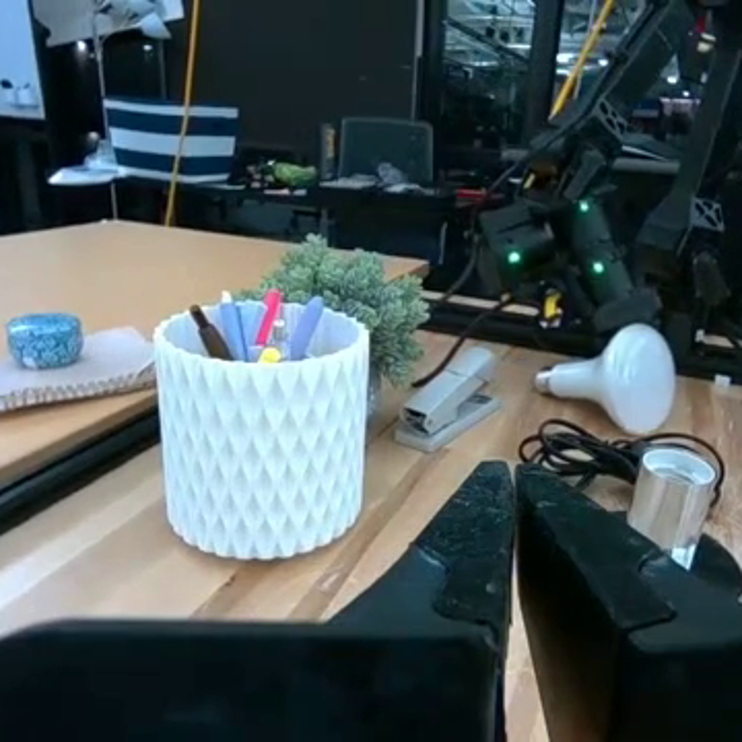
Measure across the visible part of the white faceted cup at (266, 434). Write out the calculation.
True size ≈ 10.9 cm
Opposite edges: (161, 437), (363, 432)
Size in pixels = √((363 − 161)² + (437 − 432)²) = 202 px
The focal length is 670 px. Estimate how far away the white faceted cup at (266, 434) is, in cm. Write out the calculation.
Depth = focal length × true size / size in pixels = 670 × 10.9 / 202 = 36.2 cm
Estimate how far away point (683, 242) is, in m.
0.655
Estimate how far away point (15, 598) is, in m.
0.339
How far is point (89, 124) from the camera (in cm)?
354.0
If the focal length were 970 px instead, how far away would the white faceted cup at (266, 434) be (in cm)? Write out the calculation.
Depth = focal length × true size / size in pixels = 970 × 10.9 / 202 = 52.3 cm
